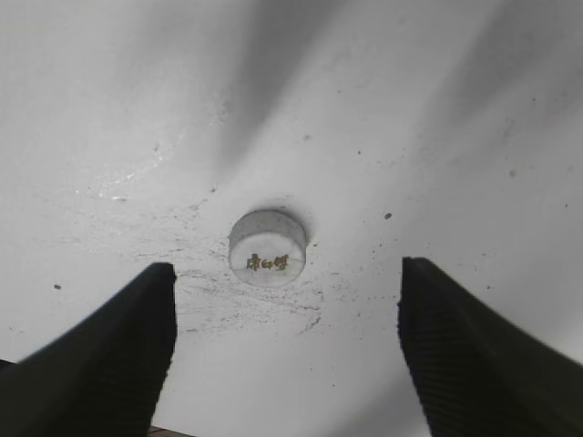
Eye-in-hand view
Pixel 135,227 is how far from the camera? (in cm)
17.0 cm.

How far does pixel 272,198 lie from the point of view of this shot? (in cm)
16.1 cm.

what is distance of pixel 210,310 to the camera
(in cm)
19.9 cm.

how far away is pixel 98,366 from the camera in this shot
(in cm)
7.5 cm.

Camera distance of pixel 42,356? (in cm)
7.7 cm.

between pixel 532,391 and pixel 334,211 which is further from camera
Pixel 334,211.

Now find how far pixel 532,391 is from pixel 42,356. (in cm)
7.8 cm.

